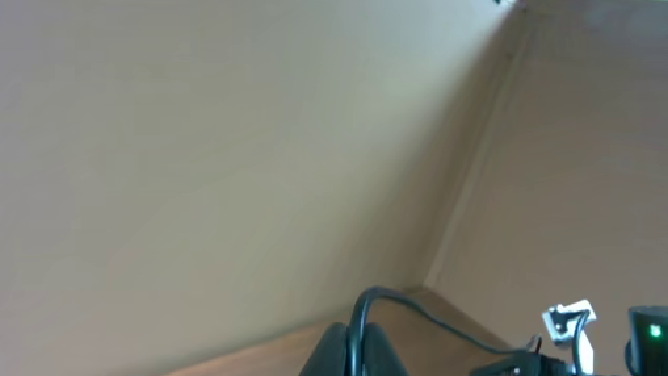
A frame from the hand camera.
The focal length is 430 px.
Query: Need depth of the point at 19,180 from the camera. In m, please.
Result: about 0.455 meters
Query: Checking: how far is the point at 162,42 from the point at 440,349 (m)?
Result: about 0.781 meters
Query: Quick sanity check: the point at 601,322 more than 2 meters out from the camera?
Result: nope
